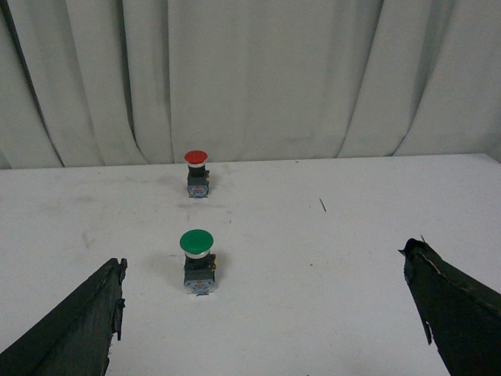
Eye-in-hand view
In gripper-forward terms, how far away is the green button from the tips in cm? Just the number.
22.9
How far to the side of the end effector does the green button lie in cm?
left by 3.9
